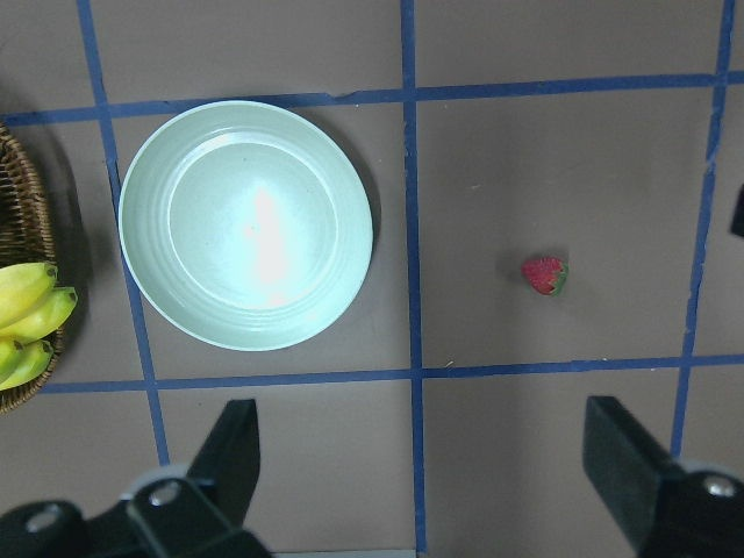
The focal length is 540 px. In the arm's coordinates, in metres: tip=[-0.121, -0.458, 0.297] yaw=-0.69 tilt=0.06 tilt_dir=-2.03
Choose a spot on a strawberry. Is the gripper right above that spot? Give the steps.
Strawberry: at (546, 273)
Where the gripper would land: (398, 230)
Offset right in the image ≈ 0.117 m
Offset up in the image ≈ -0.033 m
Image right, in the arm's axes = (cos(yaw), sin(yaw)) = (cos(-0.69), sin(-0.69)) = (0.771, -0.637)
Image up, in the arm's axes = (-sin(yaw), cos(yaw)) = (0.637, 0.771)
Move = offset right × image right + offset up × image up = 0.117 × (0.771, -0.637) + (-0.033) × (0.637, 0.771) = (0.069, -0.100) m
Goal = tip + move = (-0.121, -0.458) + (0.069, -0.100) = (-0.052, -0.558) m
Length of the move = √(0.069² + (-0.100)²) = 0.121 m
Lined up (within 0.02 m)? 0.121 ≥ 0.02, so no
